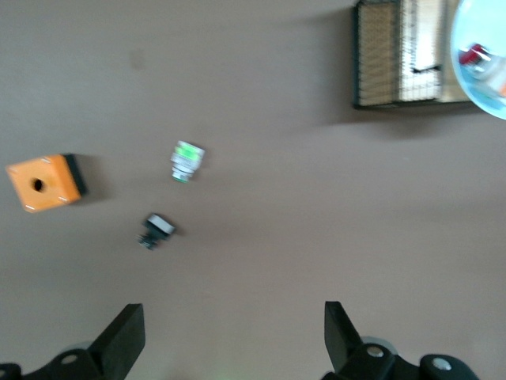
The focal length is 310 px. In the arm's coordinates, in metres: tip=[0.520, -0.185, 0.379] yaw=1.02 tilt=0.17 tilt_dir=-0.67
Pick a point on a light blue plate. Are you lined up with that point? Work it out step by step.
Light blue plate: pixel (480, 19)
Going straight down, the gripper lands at: (253, 173)
Error right in the image: about 0.251 m
Error up in the image: about 0.197 m
Image right, in the arm's axes = (cos(yaw), sin(yaw)) = (cos(1.02), sin(1.02)) = (0.523, 0.852)
Image up, in the arm's axes = (-sin(yaw), cos(yaw)) = (-0.852, 0.523)
Move = error right * image right + error up * image up = 0.251 * (0.523, 0.852) + 0.197 * (-0.852, 0.523) = (-0.037, 0.317) m
New position = tip + move = (0.520, -0.185) + (-0.037, 0.317) = (0.483, 0.132) m
Distance to move = sqrt((-0.037)^2 + 0.317^2) = 0.319 m
Lined up (within 0.02 m)? 0.319 >= 0.02, so no
